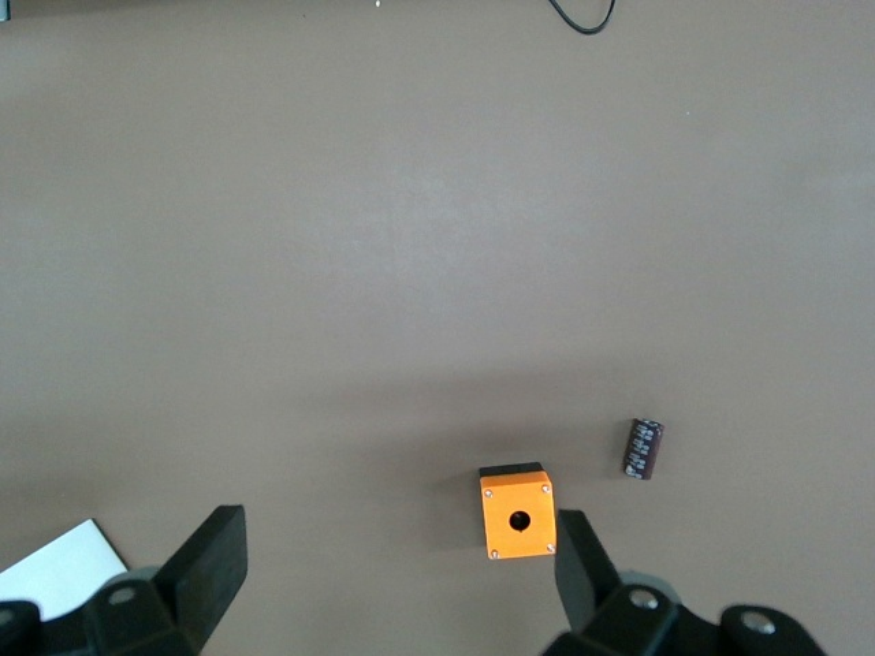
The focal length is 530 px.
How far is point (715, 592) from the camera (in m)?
0.609
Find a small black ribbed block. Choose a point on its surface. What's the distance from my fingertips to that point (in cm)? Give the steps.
Where the fingertips would meet: at (406, 522), depth ≈ 16.4 cm
Small black ribbed block: at (645, 447), depth ≈ 56.7 cm
Forward = object depth - fingertip depth = 56.7 - 16.4 = 40.3 cm
Right of the fingertips ≈ 23.1 cm
Down from the fingertips ≈ 6.7 cm
Distance = sqrt(forward^2 + right^2 + down^2) = sqrt(40.3^2 + 23.1^2 + 6.7^2) = 46.9 cm
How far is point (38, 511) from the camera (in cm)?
61.9
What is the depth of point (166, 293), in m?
0.592
